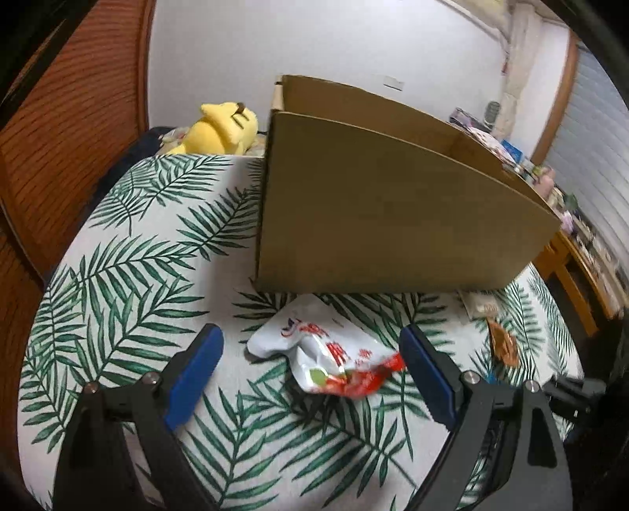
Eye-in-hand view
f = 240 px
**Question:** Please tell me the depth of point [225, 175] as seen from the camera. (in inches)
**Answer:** It's 10.6in away.

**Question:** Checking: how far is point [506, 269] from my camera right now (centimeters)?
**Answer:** Roughly 20.0cm from the viewpoint.

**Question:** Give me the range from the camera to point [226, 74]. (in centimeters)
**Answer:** The camera is 131.7cm from point [226, 74].

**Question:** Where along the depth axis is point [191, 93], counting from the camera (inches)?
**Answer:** Around 53.8in.

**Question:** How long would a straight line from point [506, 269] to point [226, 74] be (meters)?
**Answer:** It's about 1.986m.

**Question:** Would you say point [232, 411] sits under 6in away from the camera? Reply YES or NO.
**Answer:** YES

